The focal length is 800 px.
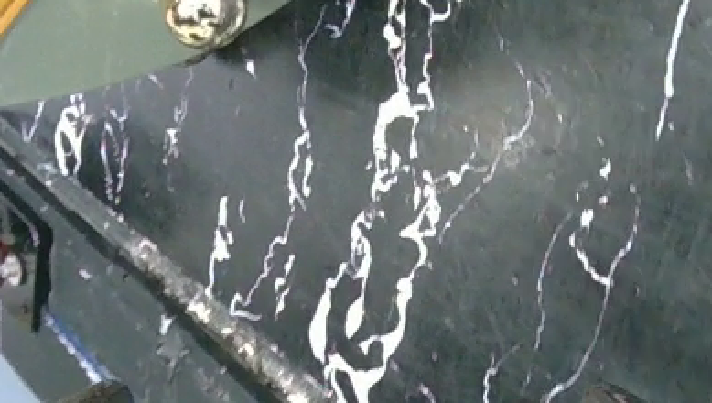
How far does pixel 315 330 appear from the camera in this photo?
0.288 meters

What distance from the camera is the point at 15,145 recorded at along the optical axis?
1.518 ft

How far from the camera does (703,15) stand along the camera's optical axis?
0.593 ft

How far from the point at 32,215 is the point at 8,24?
0.882 ft

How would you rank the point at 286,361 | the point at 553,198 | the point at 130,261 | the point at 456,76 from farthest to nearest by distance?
the point at 130,261, the point at 286,361, the point at 456,76, the point at 553,198

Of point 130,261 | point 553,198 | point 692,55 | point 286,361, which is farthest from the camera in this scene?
point 130,261

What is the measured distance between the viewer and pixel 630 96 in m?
0.195

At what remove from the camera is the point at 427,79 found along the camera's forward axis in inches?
9.45

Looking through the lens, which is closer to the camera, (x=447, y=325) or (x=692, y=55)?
(x=692, y=55)

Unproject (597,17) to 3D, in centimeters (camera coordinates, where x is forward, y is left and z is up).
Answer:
(19.9, -6.0, 4.5)

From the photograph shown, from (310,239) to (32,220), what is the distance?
9.30 inches

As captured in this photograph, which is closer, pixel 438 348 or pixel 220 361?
pixel 438 348

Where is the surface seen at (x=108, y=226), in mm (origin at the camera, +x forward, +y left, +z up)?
(400, 122, -13)

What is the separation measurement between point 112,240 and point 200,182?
95mm

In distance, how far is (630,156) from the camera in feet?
0.641

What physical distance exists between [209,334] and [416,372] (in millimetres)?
126

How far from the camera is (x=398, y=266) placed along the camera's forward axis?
0.255 m

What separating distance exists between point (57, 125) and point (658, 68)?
321 millimetres

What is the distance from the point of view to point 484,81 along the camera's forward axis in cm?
22.6

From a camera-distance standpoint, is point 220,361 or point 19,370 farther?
point 19,370

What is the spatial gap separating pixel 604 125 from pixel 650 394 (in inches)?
2.72

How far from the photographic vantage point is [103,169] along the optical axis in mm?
389

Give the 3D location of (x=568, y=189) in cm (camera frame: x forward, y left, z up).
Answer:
(20.8, -5.6, 0.3)
